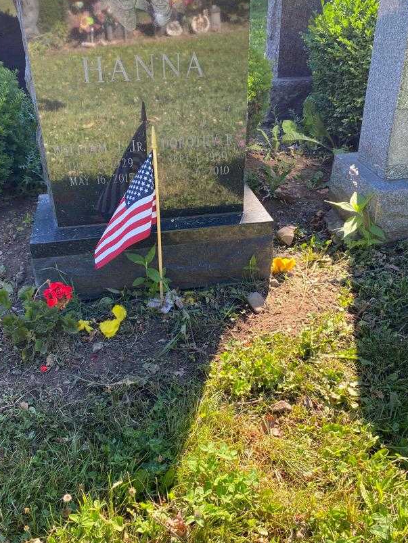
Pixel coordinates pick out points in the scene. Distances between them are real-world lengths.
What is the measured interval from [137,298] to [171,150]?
96 cm

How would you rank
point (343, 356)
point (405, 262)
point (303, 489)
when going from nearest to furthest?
point (303, 489)
point (343, 356)
point (405, 262)

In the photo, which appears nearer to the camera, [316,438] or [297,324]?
[316,438]

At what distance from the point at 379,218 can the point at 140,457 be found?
237 cm

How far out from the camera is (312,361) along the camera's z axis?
289cm

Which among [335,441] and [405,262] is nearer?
[335,441]

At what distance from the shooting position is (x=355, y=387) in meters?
2.78

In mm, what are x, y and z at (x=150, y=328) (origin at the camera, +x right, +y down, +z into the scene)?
(-315, 334, 3129)

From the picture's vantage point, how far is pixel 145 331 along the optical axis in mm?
3103

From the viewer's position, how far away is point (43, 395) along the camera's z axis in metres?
2.73

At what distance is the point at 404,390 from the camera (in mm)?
2769

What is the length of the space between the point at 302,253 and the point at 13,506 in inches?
96.2

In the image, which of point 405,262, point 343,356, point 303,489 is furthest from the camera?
point 405,262

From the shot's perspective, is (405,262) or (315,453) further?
(405,262)

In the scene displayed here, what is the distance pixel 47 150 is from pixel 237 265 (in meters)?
1.40

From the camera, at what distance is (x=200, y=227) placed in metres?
3.34

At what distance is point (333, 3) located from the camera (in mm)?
5983

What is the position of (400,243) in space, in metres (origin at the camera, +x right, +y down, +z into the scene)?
(1.38, -0.20, 3.76)

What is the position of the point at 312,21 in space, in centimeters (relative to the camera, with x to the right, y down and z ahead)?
(132, -303, 638)

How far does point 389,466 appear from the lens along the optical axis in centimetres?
240

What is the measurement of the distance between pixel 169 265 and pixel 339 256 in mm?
1216

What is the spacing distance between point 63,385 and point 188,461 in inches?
32.8

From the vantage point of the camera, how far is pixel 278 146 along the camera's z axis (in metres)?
5.10
